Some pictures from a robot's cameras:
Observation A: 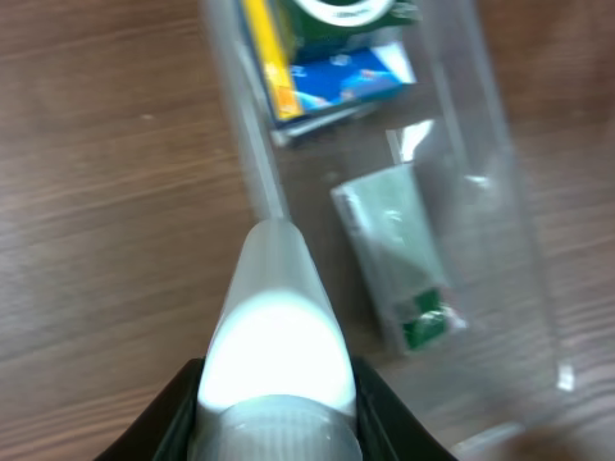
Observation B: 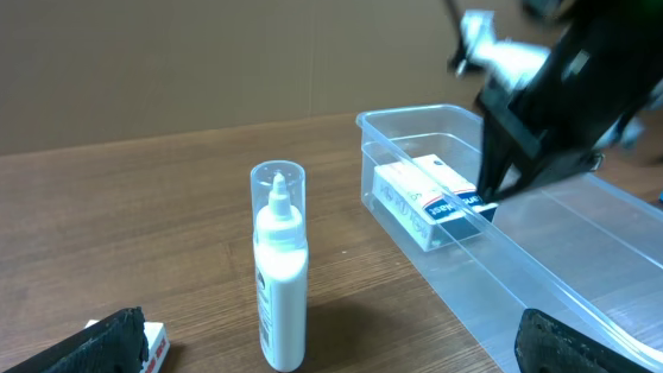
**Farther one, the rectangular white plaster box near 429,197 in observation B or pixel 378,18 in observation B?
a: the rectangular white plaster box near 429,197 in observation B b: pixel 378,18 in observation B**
b

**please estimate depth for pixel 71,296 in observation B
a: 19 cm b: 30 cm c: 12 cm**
b

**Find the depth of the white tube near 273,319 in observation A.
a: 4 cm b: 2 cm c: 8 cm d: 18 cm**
c

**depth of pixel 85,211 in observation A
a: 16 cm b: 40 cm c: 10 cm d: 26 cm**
d

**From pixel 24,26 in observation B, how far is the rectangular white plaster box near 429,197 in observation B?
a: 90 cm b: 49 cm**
b

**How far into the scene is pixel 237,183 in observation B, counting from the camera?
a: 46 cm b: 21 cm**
a

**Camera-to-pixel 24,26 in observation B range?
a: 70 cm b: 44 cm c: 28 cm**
b

